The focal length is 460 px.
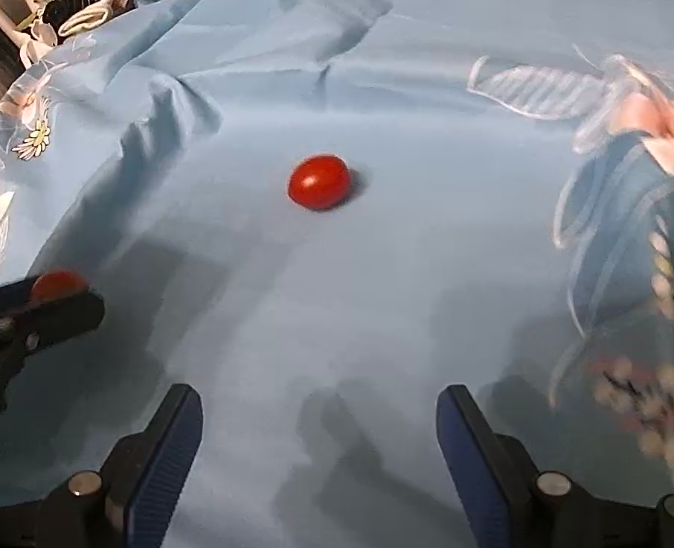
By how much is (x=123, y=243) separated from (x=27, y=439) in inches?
4.69

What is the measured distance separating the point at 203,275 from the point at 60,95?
0.27 metres

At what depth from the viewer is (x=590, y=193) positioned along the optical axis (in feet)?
0.60

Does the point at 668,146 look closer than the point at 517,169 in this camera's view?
Yes

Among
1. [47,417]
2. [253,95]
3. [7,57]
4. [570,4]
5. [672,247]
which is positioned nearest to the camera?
[672,247]

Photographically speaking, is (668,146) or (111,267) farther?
(111,267)

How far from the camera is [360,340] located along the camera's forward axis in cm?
17.7

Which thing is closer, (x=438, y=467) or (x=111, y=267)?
(x=438, y=467)

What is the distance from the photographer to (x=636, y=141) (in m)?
0.16

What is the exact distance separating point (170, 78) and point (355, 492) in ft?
0.87

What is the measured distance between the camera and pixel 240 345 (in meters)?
0.19

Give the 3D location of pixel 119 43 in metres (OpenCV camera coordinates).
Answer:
(-0.217, -0.233, 0.380)

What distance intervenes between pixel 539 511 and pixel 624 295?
3.95 inches

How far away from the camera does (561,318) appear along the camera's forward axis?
159 millimetres

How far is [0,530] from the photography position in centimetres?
5.4

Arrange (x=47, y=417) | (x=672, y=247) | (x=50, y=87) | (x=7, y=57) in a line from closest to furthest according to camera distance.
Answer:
1. (x=672, y=247)
2. (x=47, y=417)
3. (x=50, y=87)
4. (x=7, y=57)

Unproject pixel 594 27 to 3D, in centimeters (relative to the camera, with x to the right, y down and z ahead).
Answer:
(20.1, -19.0, 27.5)

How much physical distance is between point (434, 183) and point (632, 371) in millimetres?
130

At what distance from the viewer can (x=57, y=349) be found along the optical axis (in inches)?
7.93

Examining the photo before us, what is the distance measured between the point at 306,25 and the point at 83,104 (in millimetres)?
191

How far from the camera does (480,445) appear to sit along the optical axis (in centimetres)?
8.8

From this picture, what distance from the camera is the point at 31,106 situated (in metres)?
0.38

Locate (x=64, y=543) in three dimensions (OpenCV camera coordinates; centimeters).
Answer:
(-4.2, 4.2, 5.3)
